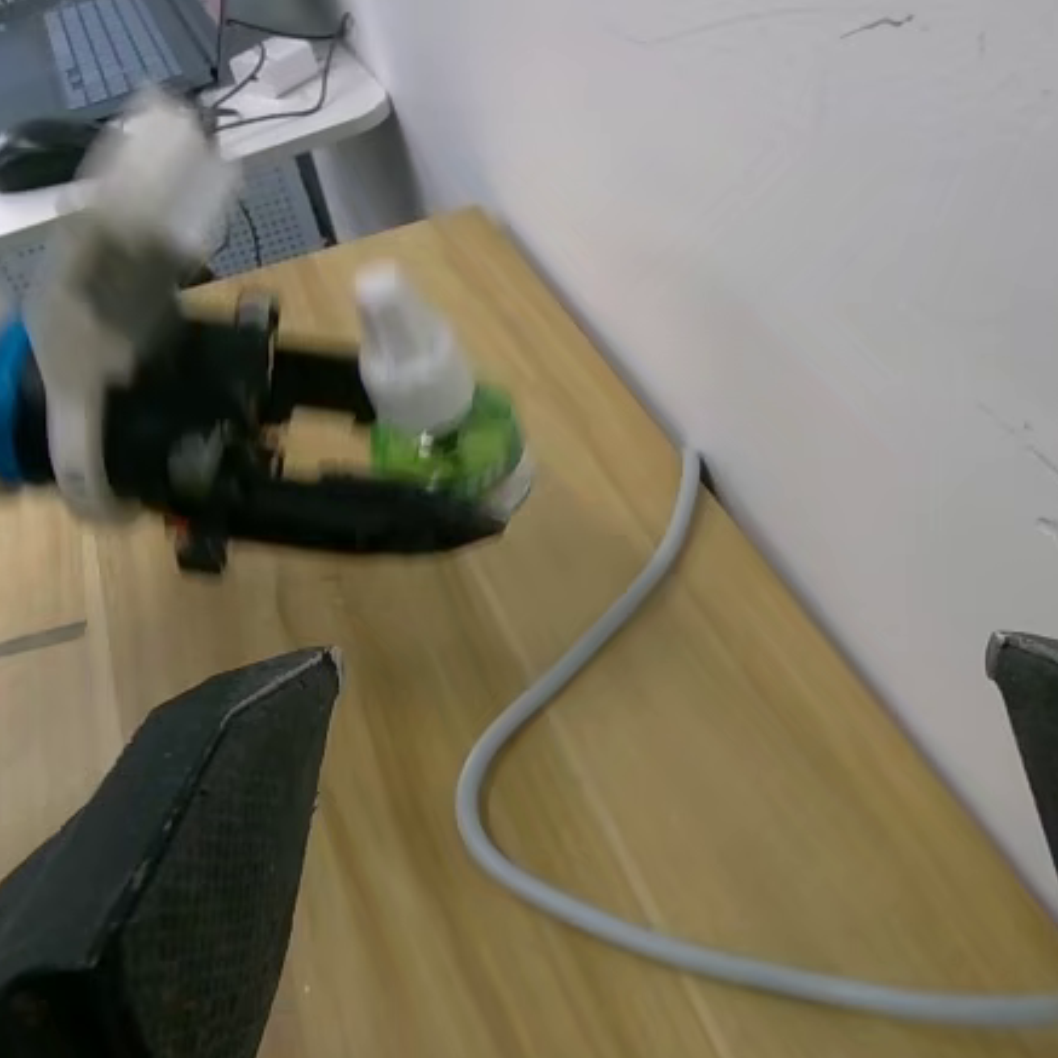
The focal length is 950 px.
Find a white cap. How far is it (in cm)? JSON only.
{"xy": [420, 381], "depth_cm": 30.4}
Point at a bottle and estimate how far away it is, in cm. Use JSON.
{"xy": [446, 429], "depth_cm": 31.5}
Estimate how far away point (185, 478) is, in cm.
27.7
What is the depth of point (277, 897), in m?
0.084
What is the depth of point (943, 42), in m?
0.219
